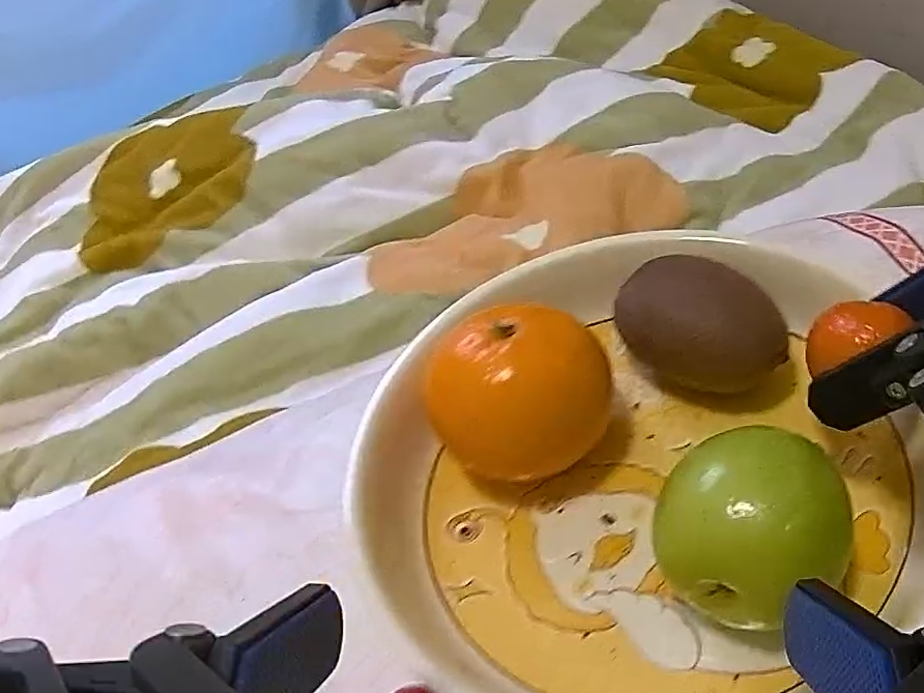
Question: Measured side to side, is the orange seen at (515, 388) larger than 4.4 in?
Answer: No

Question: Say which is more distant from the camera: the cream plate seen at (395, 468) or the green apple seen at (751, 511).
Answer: The cream plate

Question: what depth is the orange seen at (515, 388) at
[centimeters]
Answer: 23.6 cm

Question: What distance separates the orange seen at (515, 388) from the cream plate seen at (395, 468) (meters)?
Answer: 0.052 m

